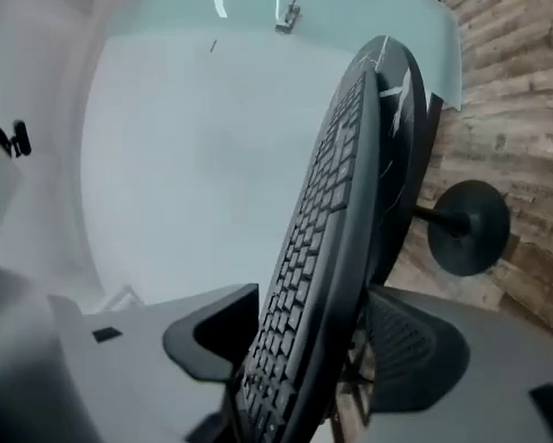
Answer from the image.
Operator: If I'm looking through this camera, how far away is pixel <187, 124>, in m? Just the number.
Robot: 0.833
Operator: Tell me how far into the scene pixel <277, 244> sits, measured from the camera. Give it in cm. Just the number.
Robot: 103.0
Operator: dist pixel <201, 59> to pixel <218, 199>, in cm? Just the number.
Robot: 80.7
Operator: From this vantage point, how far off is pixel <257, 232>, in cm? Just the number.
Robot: 101.4
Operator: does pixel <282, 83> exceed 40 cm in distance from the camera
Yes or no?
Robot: yes
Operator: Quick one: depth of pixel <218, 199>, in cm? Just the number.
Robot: 96.6
